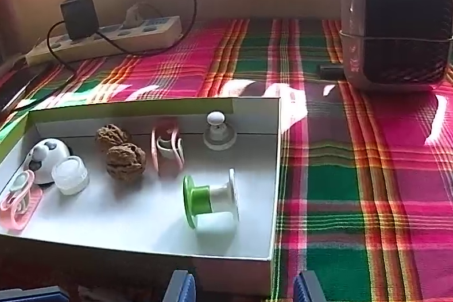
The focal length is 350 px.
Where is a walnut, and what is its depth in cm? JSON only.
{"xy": [126, 161], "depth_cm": 24.1}
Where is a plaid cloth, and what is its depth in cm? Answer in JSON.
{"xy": [436, 218], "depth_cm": 21.2}
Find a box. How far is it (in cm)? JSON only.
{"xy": [113, 231], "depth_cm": 22.5}
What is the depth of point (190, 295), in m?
0.111
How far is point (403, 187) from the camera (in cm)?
23.5
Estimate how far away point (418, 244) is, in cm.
19.9
